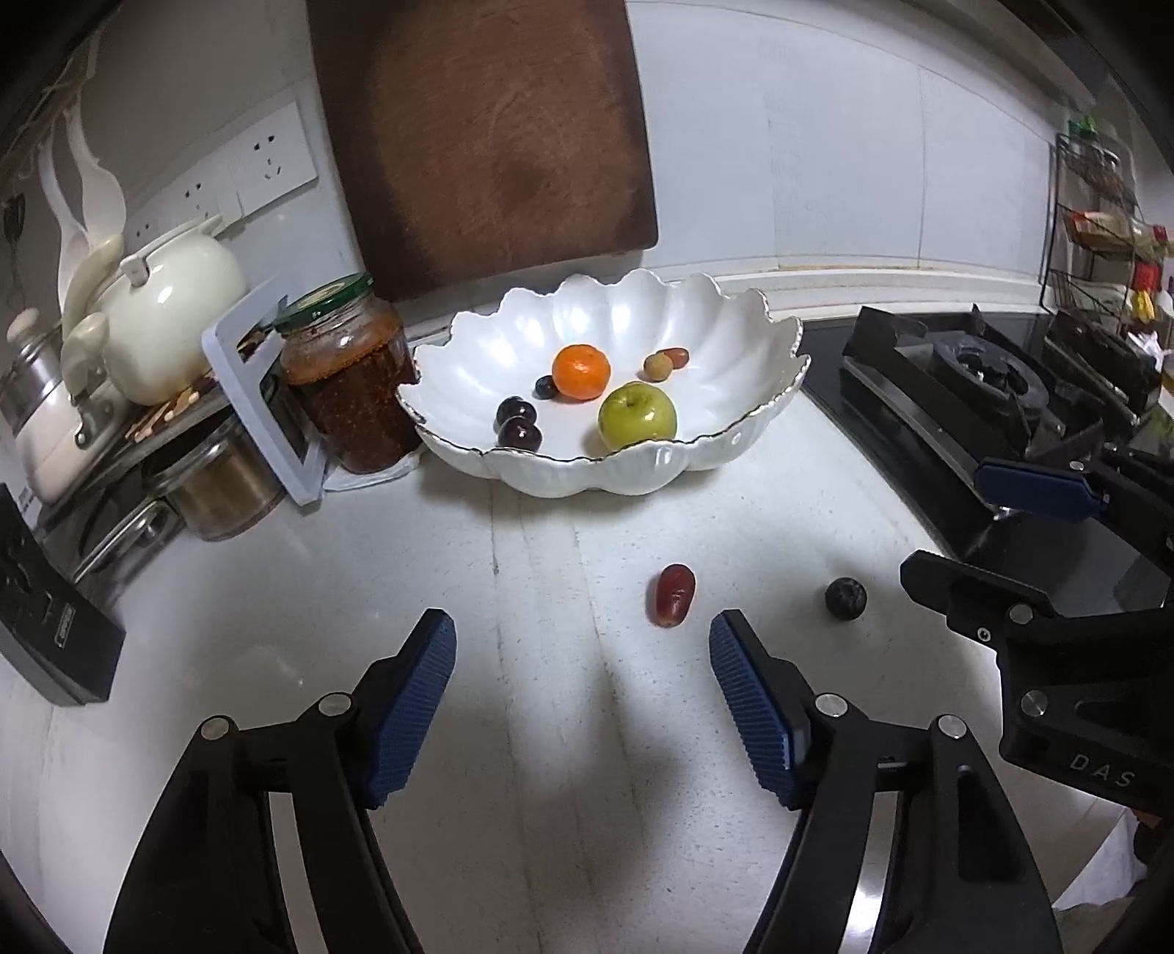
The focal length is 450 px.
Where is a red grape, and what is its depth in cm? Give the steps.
Pixel: (671, 595)
Edge pixels: (671, 626), (678, 564)
Size in pixels = √((678 - 671)² + (626 - 564)²) = 62 px
True size ≈ 3.1 cm
Distance from the camera = focal length · true size / size in pixels = 450 · 3.1 / 62 = 22.5 cm
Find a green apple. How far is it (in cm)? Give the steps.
Pixel: (635, 415)
Edge pixels: (597, 422), (674, 405)
Size in pixels = √((674 - 597)² + (422 - 405)²) = 79 px
True size ≈ 4.7 cm
Distance from the camera = focal length · true size / size in pixels = 450 · 4.7 / 79 = 26.8 cm
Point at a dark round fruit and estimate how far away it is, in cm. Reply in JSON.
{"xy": [847, 599], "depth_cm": 18.8}
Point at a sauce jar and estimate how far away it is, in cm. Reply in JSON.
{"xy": [345, 373], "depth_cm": 27.3}
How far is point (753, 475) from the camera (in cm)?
27.5
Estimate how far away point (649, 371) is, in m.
0.344
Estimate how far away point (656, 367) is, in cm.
34.2
